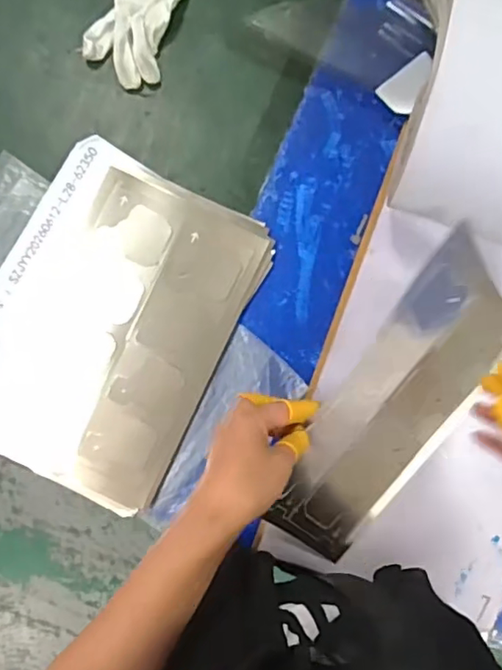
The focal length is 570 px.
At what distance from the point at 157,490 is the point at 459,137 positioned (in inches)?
16.50

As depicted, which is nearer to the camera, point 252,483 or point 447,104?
point 252,483

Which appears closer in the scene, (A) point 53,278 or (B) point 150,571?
(B) point 150,571

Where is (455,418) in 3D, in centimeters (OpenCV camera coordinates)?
(20.1, 8.3, 54.3)

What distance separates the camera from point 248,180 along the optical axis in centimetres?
60.8

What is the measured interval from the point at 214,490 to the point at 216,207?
32.3 centimetres

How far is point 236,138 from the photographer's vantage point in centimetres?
61.2

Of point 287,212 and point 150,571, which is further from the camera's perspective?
point 287,212

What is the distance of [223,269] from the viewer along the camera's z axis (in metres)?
0.591

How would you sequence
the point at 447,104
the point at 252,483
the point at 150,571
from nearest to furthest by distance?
the point at 150,571 → the point at 252,483 → the point at 447,104

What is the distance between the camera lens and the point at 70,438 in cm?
58.9

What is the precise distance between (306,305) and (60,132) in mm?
300

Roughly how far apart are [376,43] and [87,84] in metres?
0.294

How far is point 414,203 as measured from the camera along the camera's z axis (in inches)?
19.12

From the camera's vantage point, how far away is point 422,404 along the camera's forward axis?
53.5 centimetres

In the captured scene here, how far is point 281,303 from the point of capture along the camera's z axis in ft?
1.932

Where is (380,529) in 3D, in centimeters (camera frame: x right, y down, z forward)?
(12.9, 19.5, 54.0)

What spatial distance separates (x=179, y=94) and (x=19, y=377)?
331mm

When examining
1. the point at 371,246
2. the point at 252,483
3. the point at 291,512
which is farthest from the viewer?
the point at 371,246

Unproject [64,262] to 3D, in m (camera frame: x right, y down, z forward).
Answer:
(-0.189, -0.070, 0.603)

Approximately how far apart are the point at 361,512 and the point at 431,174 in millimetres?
310

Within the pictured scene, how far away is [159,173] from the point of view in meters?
0.606

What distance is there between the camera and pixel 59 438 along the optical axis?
589mm
